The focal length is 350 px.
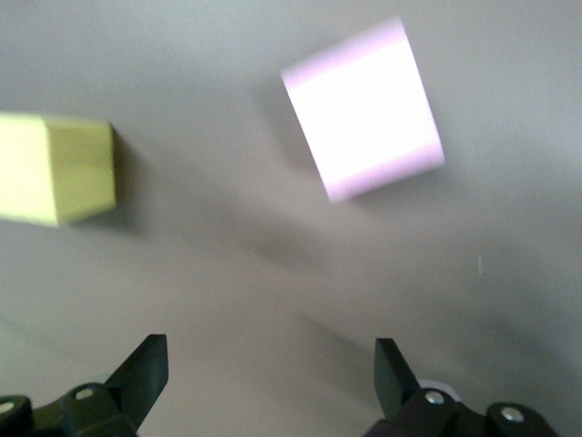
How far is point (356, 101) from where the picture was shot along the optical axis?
6.36 inches

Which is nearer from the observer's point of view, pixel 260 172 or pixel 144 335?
pixel 260 172

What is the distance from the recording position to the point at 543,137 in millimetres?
216

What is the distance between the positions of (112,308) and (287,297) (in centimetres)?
14.8

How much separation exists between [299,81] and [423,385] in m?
0.237

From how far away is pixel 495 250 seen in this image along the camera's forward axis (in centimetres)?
23.7

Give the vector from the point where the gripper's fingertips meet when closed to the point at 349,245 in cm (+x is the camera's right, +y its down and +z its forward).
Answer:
(5.0, -4.6, 8.5)

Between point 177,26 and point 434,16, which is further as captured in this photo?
point 177,26

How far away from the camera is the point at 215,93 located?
235mm

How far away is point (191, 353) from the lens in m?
0.289

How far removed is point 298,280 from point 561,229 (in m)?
0.179

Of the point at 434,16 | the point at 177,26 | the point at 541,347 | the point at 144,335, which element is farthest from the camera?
the point at 144,335

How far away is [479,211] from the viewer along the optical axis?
232 mm

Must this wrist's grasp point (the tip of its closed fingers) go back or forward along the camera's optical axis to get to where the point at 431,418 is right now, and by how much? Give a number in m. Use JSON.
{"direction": "back", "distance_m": 0.068}

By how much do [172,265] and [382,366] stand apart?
0.187 m

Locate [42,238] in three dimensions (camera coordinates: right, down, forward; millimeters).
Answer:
(-203, 13, 281)

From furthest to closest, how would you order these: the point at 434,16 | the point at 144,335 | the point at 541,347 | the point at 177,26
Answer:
the point at 144,335 > the point at 541,347 > the point at 177,26 > the point at 434,16

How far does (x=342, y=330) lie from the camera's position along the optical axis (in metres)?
0.266

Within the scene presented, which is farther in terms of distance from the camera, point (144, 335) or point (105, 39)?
point (144, 335)

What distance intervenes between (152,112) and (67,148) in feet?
0.195

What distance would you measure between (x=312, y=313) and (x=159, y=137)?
16.9 cm

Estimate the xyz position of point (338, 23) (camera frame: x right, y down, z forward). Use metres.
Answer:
(0.028, -0.123, 0.215)

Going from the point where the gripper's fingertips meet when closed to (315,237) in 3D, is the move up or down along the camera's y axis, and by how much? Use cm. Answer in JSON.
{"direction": "up", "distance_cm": 5.2}

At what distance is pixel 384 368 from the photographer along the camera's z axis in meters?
0.136

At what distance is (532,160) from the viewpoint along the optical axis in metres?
0.221

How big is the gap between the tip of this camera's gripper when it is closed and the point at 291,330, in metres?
0.110

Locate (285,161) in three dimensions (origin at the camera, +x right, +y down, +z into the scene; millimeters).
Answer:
(-6, -41, 241)
